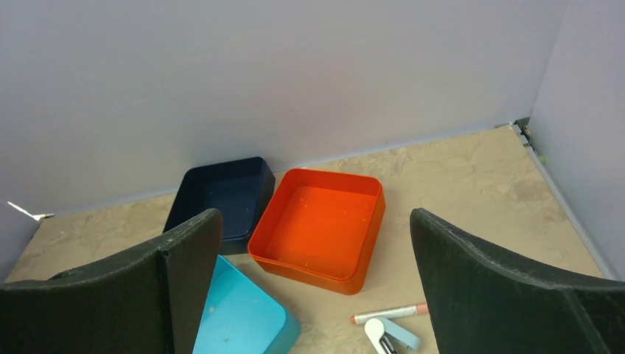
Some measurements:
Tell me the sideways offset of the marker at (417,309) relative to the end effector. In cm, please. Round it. right by 14 centimeters
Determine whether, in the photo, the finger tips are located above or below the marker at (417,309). above
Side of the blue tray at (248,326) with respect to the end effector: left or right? left
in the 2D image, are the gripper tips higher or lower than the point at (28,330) higher
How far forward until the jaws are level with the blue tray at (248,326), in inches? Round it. 2 inches
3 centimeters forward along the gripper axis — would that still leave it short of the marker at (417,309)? yes
